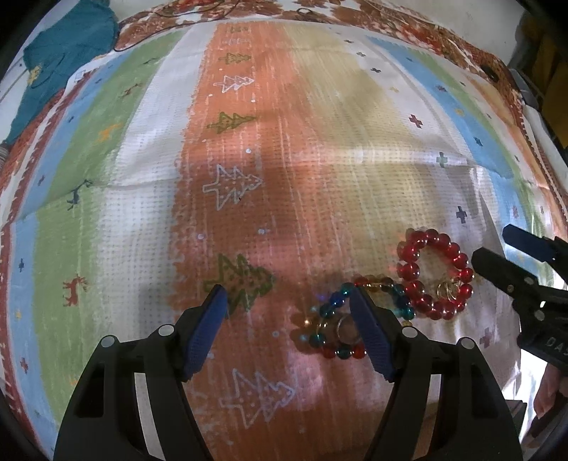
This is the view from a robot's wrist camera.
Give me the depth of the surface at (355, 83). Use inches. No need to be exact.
Around 8 in.

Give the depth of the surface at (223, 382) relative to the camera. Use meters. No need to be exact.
It's roughly 0.10 m from the lens.

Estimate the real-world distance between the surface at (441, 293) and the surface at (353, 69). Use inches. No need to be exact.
They're about 11 in apart.

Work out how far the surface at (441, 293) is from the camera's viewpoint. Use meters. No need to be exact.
I'd say 0.13 m.

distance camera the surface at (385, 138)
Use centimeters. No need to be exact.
Looks like 17 cm.

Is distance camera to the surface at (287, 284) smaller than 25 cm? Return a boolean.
True

